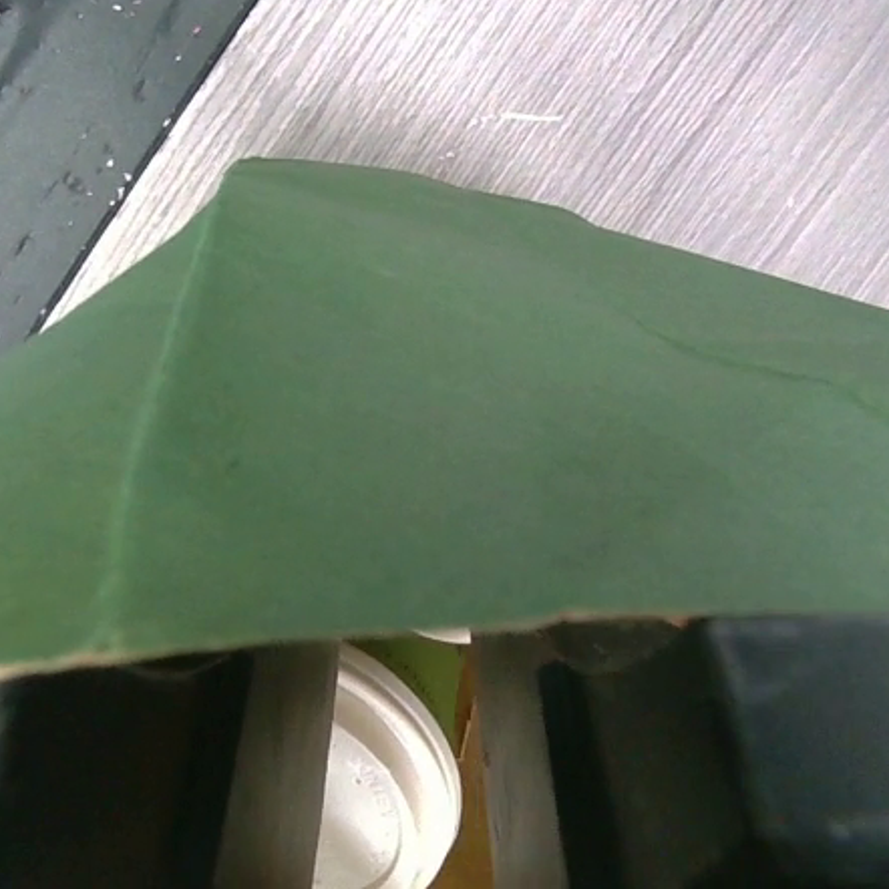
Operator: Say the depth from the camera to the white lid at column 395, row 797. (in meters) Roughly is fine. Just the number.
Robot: 0.19
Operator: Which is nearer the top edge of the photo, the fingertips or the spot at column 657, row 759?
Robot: the fingertips
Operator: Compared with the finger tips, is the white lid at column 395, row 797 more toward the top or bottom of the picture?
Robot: bottom
